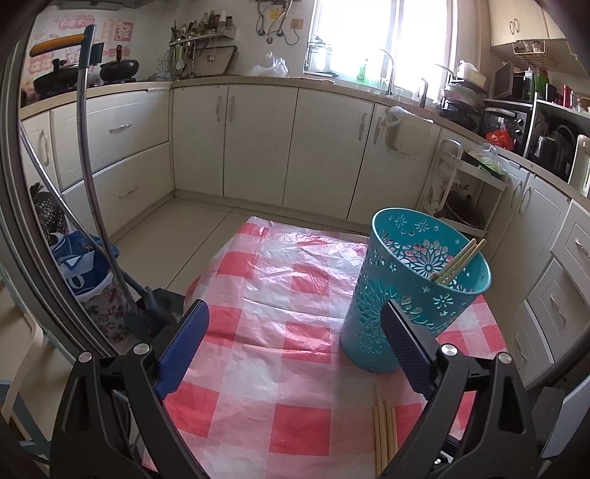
The real-world distance between pixel (331, 130) and pixel (283, 152) is approximately 27.3 cm.
Pixel (283, 152) is at a depth of 111.6 cm.
The distance separating pixel (157, 408) and pixel (398, 107) is roughly 112.0 cm.
Relative to the camera, pixel (331, 130) sits at a depth of 100.9 cm.
Of pixel (137, 174) and pixel (157, 408), the one in front from the camera's view is pixel (157, 408).
Measured point to point, pixel (168, 188) and pixel (400, 184) are 138.2 cm apart.
Depth comparison of pixel (398, 107) and pixel (400, 184): the farther is pixel (400, 184).
The camera's distance to pixel (168, 188) comes out to 127.8 cm.
